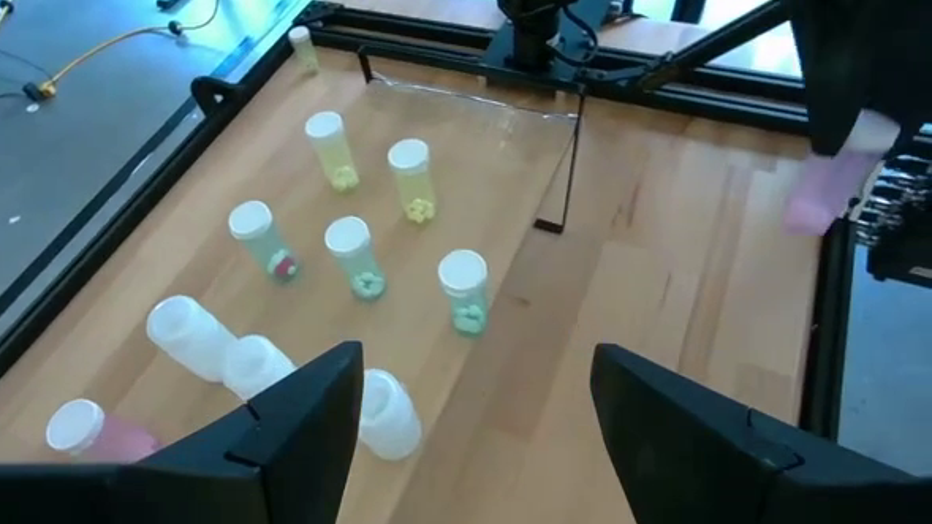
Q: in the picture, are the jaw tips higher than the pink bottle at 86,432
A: yes
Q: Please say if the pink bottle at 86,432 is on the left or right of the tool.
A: left
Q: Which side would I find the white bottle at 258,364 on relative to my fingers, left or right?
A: left
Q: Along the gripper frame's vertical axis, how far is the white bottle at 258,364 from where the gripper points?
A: down 77mm
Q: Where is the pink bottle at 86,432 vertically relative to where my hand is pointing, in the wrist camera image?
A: down 104mm
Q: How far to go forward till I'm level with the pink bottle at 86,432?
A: 121mm
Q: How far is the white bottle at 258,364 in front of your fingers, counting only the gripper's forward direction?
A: 143mm
